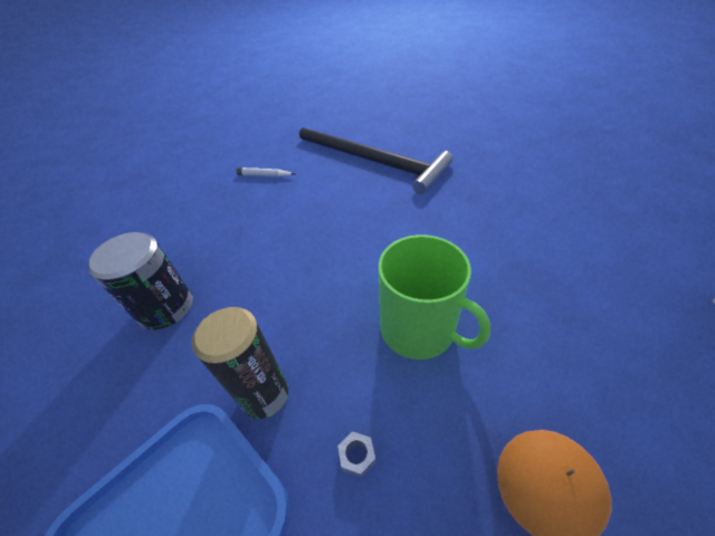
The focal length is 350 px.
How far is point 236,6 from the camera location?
5.727 ft

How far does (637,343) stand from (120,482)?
1.850 ft

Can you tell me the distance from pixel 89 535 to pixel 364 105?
0.891m

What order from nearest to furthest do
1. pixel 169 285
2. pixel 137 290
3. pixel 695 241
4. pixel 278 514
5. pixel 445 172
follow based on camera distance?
pixel 278 514 < pixel 137 290 < pixel 169 285 < pixel 695 241 < pixel 445 172

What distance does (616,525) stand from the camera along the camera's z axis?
28.9 centimetres

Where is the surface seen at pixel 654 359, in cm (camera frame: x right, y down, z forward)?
(32.8, 10.1, 38.3)

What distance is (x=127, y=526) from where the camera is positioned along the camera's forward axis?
1.010ft

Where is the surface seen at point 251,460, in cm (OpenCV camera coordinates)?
(-9.9, 18.1, 32.6)

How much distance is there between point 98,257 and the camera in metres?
0.389

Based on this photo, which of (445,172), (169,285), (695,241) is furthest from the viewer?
(445,172)

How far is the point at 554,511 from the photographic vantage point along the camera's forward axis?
0.804 ft

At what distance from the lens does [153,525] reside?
307 mm

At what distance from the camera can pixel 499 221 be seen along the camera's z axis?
0.549 metres

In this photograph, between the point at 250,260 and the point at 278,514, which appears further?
the point at 250,260

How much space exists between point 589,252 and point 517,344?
0.201 meters

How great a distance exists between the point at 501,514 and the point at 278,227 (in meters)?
0.468

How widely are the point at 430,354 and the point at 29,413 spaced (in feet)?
1.488

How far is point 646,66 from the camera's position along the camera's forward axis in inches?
36.15

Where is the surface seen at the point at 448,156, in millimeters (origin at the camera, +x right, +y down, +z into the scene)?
(168, -205, 640)

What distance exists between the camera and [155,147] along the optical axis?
788 mm

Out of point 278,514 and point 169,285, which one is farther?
point 169,285

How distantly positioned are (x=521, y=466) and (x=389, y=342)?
177 millimetres

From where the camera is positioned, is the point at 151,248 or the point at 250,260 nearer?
the point at 151,248
